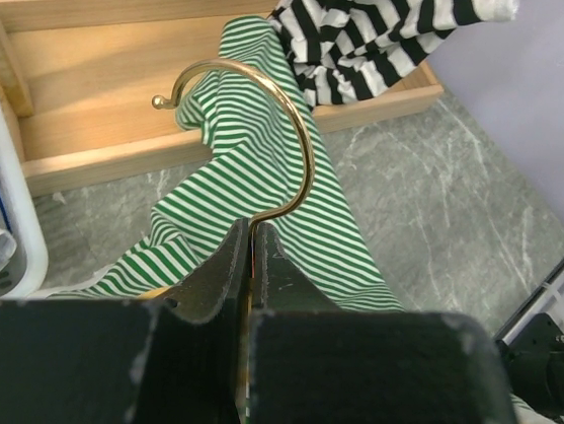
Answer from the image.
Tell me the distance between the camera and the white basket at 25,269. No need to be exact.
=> 30cm.
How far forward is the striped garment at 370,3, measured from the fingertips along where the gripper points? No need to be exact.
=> 36cm.
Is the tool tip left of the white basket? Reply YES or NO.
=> NO.
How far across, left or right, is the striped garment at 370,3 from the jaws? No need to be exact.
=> 11cm right.
